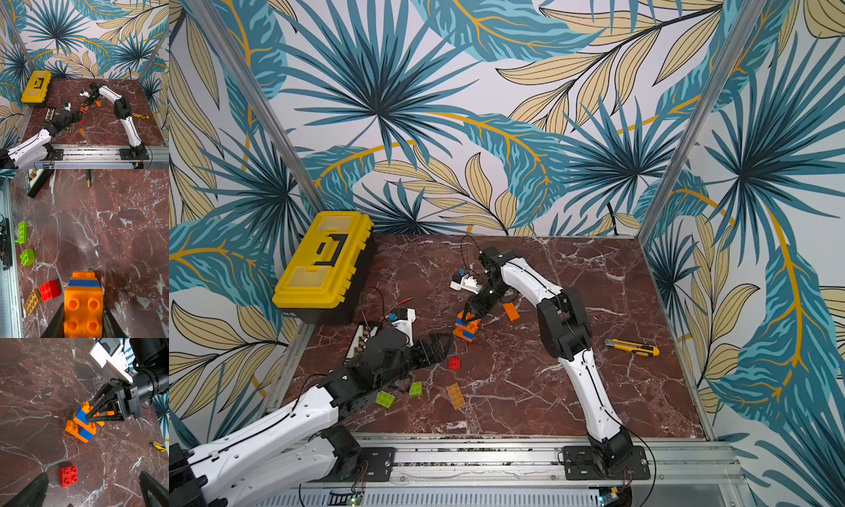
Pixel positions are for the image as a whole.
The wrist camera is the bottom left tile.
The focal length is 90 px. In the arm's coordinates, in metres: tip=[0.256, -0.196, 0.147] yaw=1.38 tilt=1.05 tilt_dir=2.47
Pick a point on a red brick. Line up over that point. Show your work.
Red brick: pixel (68, 476)
Spot straight below the gripper: (51, 471)
Offset right in the picture ~ 0.029 m
Offset up in the picture ~ -0.009 m
Picture right, in the arm's axes = (cos(yaw), sin(yaw)) = (cos(1.38), sin(1.38)) = (0.190, 0.982)
Picture up, in the arm's axes = (-sin(yaw), cos(yaw)) = (-0.982, 0.190)
Move = offset right * picture right + offset up * picture up = 0.029 * (0.190, 0.982) + (-0.009) * (-0.982, 0.190) = (0.014, 0.027) m
Goal = tip + move = (0.256, -0.196) + (0.014, 0.027) = (0.270, -0.169) m
Length of the move = sqrt(0.014**2 + 0.027**2) = 0.030 m
Already lined up (within 0.02 m)? 0.030 >= 0.02, so no
